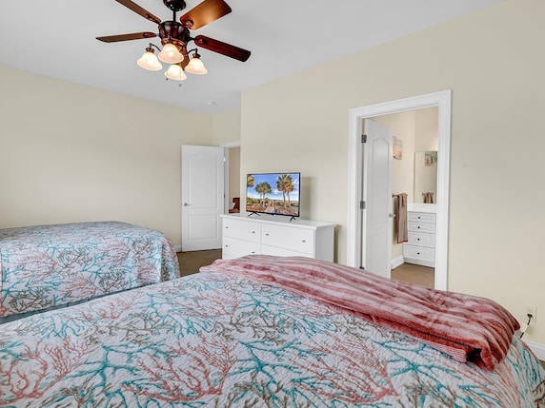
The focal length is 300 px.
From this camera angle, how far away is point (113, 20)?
262 cm

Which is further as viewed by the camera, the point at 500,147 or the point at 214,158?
the point at 214,158

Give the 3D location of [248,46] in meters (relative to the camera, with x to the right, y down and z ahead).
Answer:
(-0.25, -1.60, 3.08)

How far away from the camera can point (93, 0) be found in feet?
7.73

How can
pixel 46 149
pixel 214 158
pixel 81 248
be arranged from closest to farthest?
1. pixel 81 248
2. pixel 46 149
3. pixel 214 158

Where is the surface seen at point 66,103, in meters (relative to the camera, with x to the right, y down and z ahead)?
(-2.85, -1.40, 4.19)

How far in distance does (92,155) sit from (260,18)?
3.28 meters

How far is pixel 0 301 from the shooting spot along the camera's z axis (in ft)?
7.66

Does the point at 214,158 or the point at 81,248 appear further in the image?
the point at 214,158

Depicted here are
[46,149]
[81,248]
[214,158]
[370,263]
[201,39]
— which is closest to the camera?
[201,39]

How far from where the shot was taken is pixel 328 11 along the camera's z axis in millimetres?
2477

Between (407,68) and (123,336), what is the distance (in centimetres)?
304

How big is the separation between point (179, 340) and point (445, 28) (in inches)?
121

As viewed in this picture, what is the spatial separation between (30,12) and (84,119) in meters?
1.99

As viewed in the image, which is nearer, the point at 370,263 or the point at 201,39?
the point at 201,39

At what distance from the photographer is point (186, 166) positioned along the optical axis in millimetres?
5424

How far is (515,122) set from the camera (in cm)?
227

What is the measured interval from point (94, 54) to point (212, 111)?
249 cm

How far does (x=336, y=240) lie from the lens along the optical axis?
3423 mm

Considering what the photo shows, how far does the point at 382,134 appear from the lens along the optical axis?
352 centimetres

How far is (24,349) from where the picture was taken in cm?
89

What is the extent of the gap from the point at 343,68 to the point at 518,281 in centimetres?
254

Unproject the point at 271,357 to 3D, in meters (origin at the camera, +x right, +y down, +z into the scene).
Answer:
(0.00, 0.44, 0.86)
